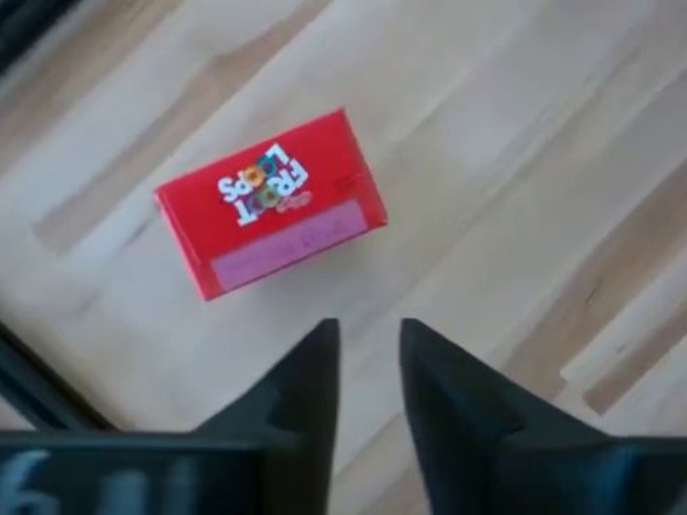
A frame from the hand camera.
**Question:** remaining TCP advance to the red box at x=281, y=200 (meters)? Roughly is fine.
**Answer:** 0.06 meters in the pointing direction.

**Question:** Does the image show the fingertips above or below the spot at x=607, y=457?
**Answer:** In the image, the fingertips are above the spot at x=607, y=457.

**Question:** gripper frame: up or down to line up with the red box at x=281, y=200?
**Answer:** Move the gripper up.

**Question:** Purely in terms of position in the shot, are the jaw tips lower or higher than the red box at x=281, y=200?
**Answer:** In the shot, the jaw tips appear lower than the red box at x=281, y=200.

